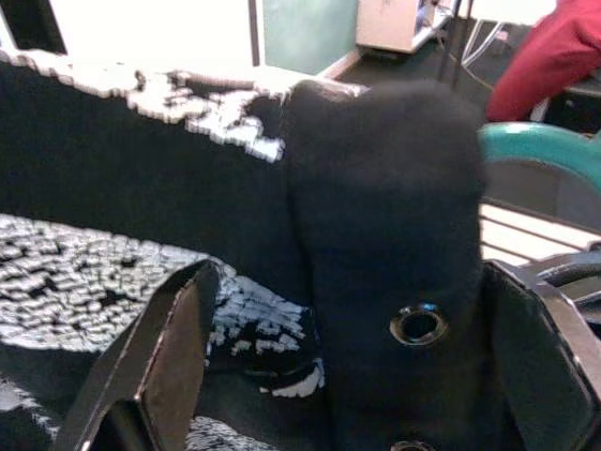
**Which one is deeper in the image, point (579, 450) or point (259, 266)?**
point (259, 266)

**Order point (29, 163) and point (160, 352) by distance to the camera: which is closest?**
point (160, 352)

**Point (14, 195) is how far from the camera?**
about 10.0 cm

